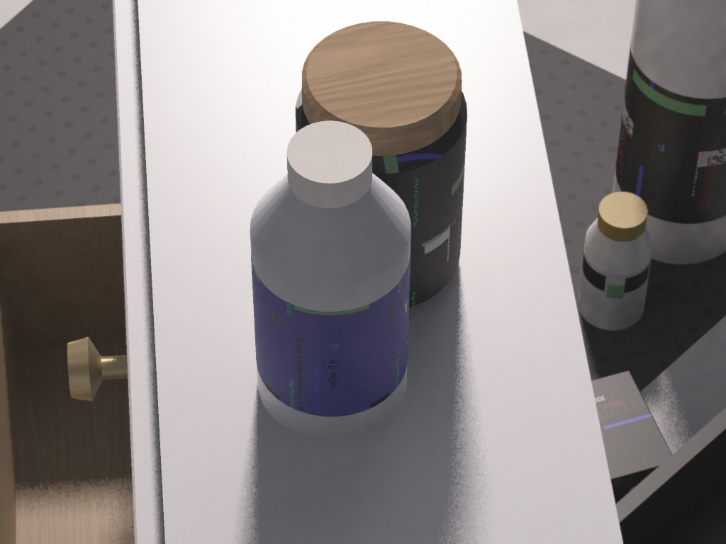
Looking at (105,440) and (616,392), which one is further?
(616,392)

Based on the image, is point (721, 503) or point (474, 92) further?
point (721, 503)

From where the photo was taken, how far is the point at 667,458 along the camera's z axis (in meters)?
1.45

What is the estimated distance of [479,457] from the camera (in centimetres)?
92.6

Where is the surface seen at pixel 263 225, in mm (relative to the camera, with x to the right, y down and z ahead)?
(-36, -17, 872)

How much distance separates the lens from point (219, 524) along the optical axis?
906 mm

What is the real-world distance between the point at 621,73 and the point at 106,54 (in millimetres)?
1275

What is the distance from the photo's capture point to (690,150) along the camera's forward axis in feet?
4.96

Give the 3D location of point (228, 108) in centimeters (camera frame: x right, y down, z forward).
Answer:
(-5.8, -7.0, 104.5)

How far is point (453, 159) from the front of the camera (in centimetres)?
91.8

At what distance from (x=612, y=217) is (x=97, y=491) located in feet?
1.30

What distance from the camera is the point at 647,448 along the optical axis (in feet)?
4.78

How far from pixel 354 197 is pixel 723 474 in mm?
659

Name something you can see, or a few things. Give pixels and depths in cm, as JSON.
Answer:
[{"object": "bottle", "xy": [616, 263], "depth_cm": 150.8}]

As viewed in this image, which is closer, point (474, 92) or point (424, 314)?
point (424, 314)

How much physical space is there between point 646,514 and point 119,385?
0.31m

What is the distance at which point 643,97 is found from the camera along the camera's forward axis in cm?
150.2

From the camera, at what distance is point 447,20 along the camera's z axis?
1081mm
